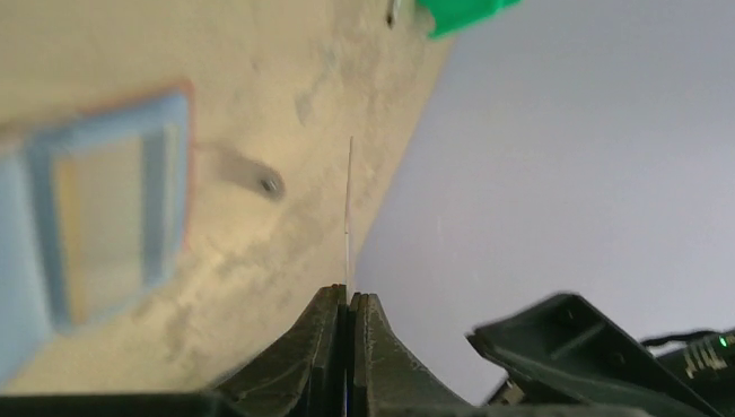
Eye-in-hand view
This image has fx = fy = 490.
does the camera sit more than 120 centimetres from point (705,24)
Answer: no
What is the distance between the camera and point (636,280)?
Answer: 64.6 centimetres
hey which is further back, point (515,358) or point (698,180)
Answer: point (698,180)
distance point (705,24) and point (331,213)
Answer: 55.0 centimetres
How far back is point (539,202) relative to point (331,213), as seen by the camera?
Answer: 17.4 centimetres
